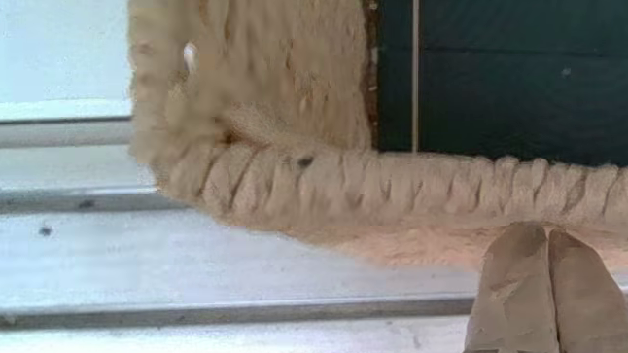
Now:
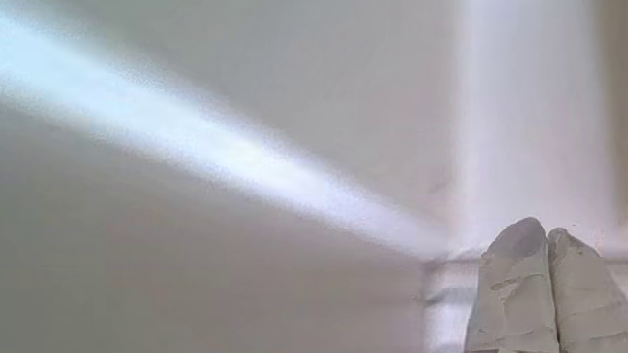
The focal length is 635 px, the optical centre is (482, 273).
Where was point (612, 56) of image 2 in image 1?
out of view
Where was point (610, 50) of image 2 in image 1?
out of view
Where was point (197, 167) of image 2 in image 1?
out of view
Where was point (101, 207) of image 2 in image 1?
out of view
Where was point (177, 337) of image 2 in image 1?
out of view
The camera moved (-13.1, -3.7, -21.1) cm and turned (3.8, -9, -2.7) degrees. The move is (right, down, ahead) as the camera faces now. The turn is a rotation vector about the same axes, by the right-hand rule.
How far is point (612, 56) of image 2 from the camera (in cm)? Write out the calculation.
Match in image 1: out of view, so can't triangulate
Estimated depth ~ 44.8 cm
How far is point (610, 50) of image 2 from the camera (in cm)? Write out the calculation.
Match in image 1: out of view, so can't triangulate
Estimated depth ~ 44.8 cm
